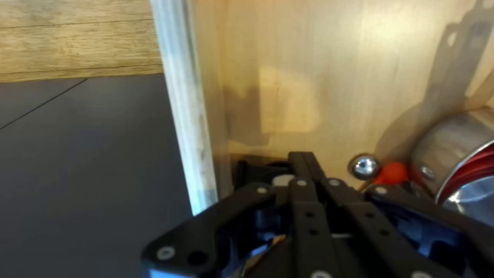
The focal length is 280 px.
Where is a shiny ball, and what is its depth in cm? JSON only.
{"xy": [364, 165], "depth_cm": 21.7}
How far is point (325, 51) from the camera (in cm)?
18.3
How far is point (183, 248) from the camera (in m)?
0.086
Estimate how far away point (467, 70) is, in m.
0.189
